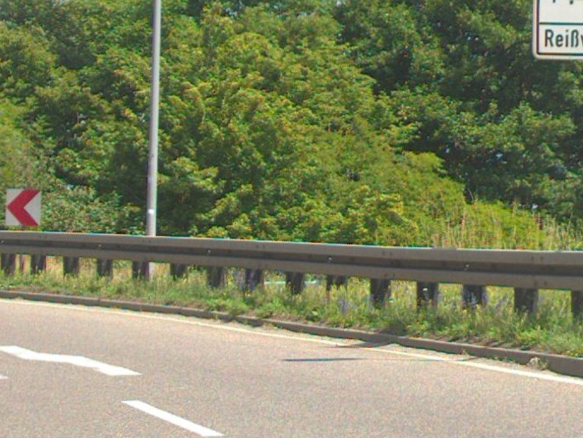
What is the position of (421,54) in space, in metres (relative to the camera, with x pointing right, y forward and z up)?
(2.99, 68.32, 3.76)

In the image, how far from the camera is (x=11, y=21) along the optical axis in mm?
67163

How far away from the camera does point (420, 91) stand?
66.6 metres

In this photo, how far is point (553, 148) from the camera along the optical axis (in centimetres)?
6578

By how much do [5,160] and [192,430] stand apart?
128 feet

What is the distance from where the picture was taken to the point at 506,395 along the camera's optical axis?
18.9 metres

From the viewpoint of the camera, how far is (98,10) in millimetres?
68917

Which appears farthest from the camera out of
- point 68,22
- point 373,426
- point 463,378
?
point 68,22

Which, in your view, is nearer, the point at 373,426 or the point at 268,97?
the point at 373,426

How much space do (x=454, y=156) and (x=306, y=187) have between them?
437 cm

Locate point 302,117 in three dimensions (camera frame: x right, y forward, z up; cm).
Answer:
(21, 5650, 192)

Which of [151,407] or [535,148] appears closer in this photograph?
[151,407]

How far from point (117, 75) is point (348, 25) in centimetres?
562

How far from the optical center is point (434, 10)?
68.6 meters

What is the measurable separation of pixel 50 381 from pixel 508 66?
46.0 m

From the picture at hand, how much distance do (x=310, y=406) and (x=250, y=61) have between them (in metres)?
41.0

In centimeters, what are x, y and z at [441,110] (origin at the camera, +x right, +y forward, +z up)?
(333, 6602, 240)

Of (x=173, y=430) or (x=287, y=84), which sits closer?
(x=173, y=430)

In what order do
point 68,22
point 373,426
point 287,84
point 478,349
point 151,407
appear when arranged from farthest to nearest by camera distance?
point 68,22 > point 287,84 > point 478,349 > point 151,407 > point 373,426

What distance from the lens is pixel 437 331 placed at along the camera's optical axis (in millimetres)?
25503

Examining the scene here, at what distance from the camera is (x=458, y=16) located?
6924cm

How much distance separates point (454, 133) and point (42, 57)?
9399 mm

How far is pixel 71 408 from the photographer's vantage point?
729 inches
